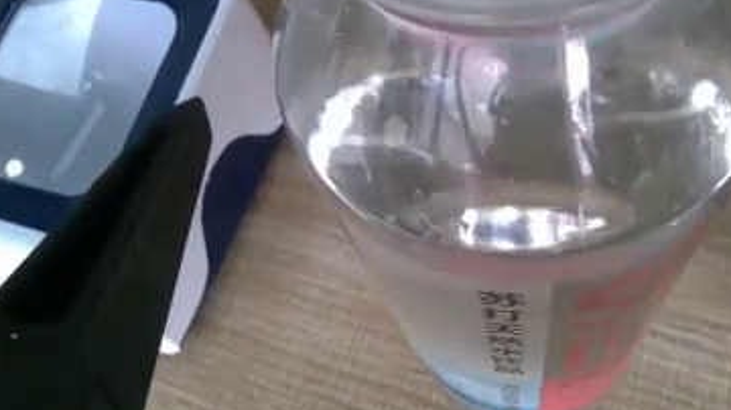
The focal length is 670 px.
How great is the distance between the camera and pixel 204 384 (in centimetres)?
23.2

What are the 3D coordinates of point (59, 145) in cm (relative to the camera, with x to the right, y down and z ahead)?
(-9.7, -2.0, 21.9)

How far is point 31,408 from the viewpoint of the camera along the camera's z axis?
0.076 m

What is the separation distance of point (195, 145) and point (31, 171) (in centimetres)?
12.0

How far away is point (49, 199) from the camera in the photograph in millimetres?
209

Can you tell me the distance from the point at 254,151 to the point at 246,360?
74 mm

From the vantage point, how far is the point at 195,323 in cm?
24.1

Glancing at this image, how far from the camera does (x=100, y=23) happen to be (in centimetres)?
23.2

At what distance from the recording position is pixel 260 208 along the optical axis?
25.3cm

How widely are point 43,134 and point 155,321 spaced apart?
0.473 feet

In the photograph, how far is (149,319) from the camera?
101 millimetres

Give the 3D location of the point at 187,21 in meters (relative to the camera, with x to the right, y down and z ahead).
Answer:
(-0.059, -0.062, 0.223)

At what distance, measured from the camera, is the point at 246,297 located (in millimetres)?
241

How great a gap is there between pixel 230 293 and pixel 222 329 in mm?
13

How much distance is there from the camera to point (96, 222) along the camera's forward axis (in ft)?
0.323

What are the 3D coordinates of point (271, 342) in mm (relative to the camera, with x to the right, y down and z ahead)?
(-31, 46, 232)

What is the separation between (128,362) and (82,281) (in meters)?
0.013

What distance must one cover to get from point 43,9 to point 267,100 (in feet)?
0.276
